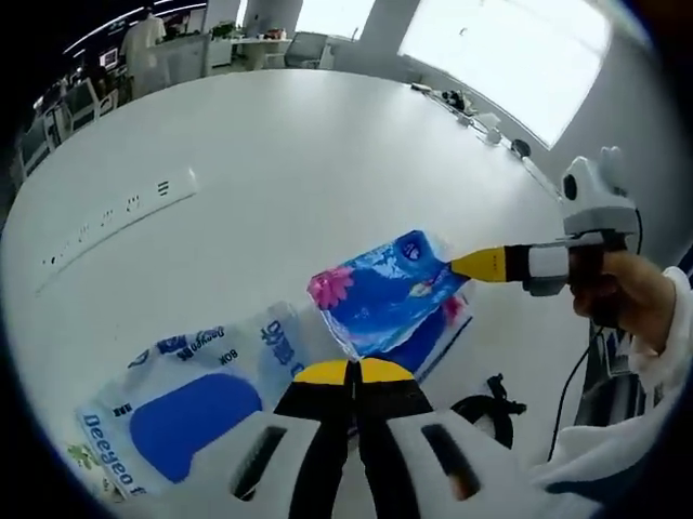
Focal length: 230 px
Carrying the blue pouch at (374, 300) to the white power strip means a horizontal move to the left in the frame.
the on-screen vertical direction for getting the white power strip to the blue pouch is down
